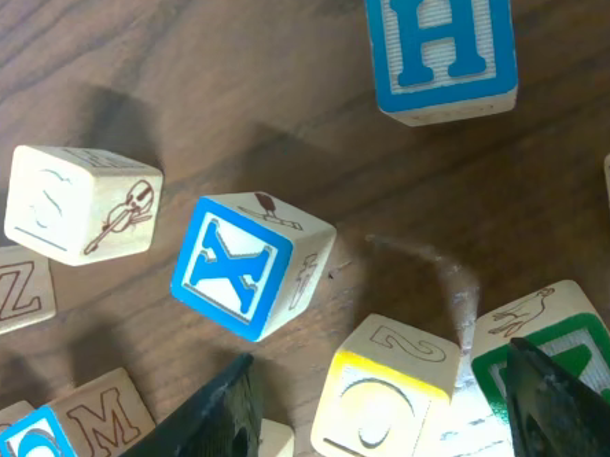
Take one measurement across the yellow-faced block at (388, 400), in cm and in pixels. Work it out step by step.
Actual size ≈ 2.9 cm
Edge pixels: (327, 379), (443, 419)
Apparent size = sqrt((443 - 327)^2 + (419 - 379)^2) = 123 px
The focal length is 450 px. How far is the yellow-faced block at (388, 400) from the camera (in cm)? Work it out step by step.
Distance from the camera = focal length * actual size / apparent size = 450 * 2.9 / 123 = 10.6 cm
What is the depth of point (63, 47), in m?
0.16
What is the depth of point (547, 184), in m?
0.12
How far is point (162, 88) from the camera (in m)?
0.15
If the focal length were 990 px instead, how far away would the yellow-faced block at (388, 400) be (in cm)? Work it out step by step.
Distance from the camera = focal length * actual size / apparent size = 990 * 2.9 / 123 = 23.3 cm
